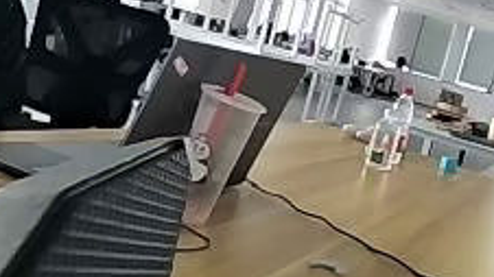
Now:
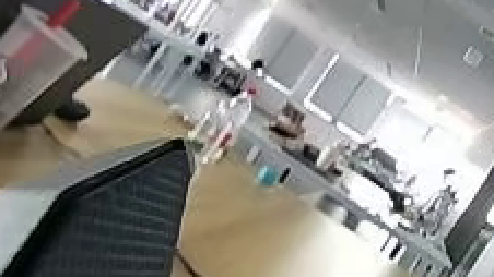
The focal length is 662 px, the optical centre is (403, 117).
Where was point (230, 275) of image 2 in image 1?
[451, 268]
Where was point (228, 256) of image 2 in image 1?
[442, 251]
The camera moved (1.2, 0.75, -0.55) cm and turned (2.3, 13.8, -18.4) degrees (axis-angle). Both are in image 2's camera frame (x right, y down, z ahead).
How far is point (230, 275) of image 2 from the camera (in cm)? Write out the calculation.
In image 1: (451, 268)
Lens distortion: small
Corrected for the turn = (451, 268) rotated by (-2.3, -13.8, 18.4) degrees = (236, 281)
Parallax in x = 236 − 230 = 6 px, too small to triangulate
Depth by eye ≈ 92.9 cm
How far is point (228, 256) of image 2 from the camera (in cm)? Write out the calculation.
In image 1: (442, 251)
Lens distortion: small
Corrected for the turn = (442, 251) rotated by (-2.3, -13.8, 18.4) degrees = (233, 262)
Parallax in y = 262 − 256 = 6 px, too small to triangulate
Depth by eye ≈ 101.2 cm
